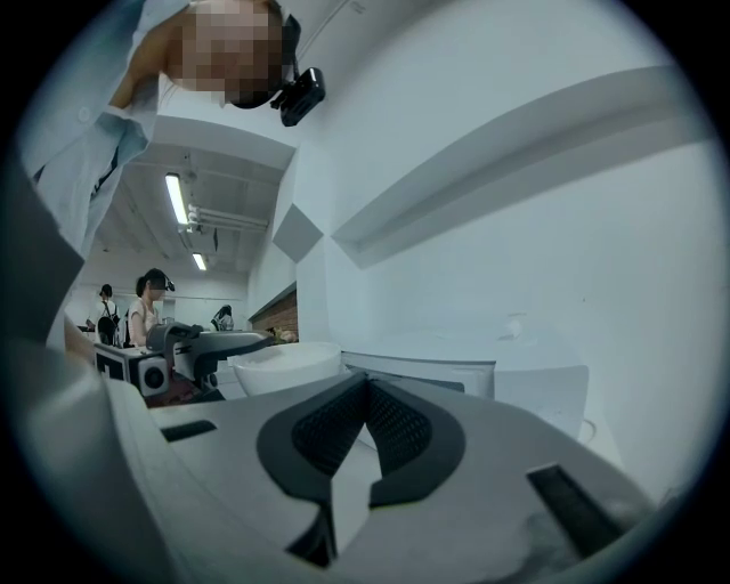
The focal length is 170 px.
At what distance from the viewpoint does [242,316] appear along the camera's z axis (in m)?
4.434

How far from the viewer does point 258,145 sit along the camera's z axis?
2.462ft

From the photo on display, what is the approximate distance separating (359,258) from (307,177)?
0.487 metres

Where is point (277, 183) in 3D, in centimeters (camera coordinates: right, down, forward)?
(-122.3, -148.6, 202.2)

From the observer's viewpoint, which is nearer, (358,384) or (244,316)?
(358,384)

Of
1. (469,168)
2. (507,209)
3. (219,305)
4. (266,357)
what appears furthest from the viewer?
(219,305)

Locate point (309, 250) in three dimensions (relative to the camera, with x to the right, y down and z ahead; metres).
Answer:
(-0.291, -0.204, 0.860)

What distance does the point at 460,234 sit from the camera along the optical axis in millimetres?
471

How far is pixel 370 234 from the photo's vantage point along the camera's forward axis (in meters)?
0.773

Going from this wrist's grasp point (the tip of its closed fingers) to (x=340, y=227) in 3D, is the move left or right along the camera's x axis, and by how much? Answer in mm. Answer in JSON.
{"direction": "left", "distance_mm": 97}

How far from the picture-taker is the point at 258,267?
281.7 centimetres

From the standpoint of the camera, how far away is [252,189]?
2.013 meters

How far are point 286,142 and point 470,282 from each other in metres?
1.216

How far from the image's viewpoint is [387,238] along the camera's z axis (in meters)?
0.697

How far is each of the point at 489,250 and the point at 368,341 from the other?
0.584 m

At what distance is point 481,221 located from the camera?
42.0 cm

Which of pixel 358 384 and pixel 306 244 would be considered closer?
pixel 358 384

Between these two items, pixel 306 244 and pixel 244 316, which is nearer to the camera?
pixel 306 244

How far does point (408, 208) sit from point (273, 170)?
2.203 m

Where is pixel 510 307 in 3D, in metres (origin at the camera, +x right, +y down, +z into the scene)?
(0.370, 0.046, 0.362)

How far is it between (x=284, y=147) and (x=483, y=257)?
119.6 centimetres

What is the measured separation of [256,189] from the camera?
2.028m

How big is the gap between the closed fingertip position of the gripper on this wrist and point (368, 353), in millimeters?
228

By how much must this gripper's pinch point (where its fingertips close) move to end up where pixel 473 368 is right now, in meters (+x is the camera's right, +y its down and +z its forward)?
(0.140, 0.045, 0.074)

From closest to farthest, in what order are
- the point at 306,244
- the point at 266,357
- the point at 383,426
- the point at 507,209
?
the point at 383,426
the point at 266,357
the point at 507,209
the point at 306,244

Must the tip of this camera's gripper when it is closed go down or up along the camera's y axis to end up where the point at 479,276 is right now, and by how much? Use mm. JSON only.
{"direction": "up", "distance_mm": 89}

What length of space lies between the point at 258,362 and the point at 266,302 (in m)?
2.251
